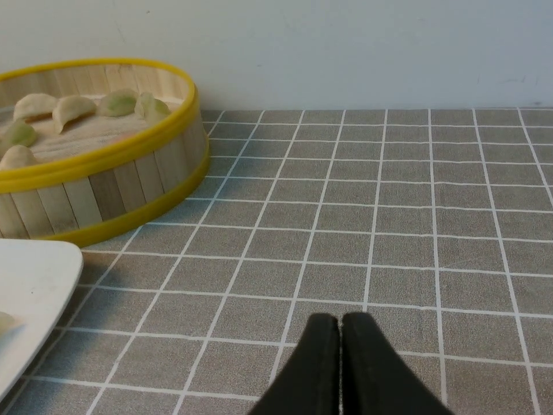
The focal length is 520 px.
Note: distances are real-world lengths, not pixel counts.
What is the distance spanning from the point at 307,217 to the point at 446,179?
0.126 meters

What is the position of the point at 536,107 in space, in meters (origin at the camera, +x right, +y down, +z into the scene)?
(0.272, -0.105, 0.532)

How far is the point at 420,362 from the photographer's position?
28.2 centimetres

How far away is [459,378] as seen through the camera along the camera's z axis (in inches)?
10.67

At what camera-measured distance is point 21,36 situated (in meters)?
0.583

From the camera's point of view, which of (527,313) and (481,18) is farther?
(481,18)

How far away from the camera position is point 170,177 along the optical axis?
42.8 cm

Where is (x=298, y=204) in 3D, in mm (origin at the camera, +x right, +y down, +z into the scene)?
(18, -2, 422)

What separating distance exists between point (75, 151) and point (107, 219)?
10.3 centimetres

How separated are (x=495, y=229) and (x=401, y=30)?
9.55 inches

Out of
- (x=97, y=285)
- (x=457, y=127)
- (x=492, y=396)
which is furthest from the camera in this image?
(x=457, y=127)

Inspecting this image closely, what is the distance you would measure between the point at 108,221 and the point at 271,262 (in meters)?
0.131

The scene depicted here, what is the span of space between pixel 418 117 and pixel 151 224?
0.293m

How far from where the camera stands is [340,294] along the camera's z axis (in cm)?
33.1

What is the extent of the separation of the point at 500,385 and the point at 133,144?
28.9 centimetres

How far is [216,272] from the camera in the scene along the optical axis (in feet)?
1.192

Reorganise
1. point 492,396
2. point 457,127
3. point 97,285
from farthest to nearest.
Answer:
1. point 457,127
2. point 97,285
3. point 492,396

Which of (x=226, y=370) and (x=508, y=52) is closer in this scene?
(x=226, y=370)

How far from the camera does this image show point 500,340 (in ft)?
0.947

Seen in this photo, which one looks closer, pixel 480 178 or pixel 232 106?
pixel 480 178

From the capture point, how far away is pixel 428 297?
1.055 ft

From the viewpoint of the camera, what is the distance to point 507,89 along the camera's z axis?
20.94 inches

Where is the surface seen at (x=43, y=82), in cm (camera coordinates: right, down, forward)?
(-23.3, -12.5, 54.5)
